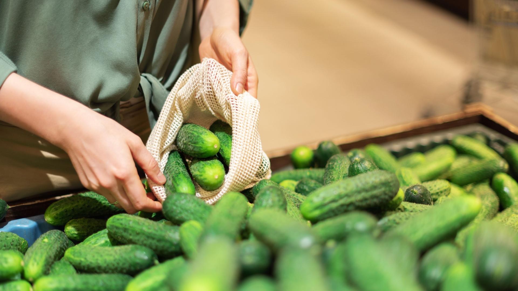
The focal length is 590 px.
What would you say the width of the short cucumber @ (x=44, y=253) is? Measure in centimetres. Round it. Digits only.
4
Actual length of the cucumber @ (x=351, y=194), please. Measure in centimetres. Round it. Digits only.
13
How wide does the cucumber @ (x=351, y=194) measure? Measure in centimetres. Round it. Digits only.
4
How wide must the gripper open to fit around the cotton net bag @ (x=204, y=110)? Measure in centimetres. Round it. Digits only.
20
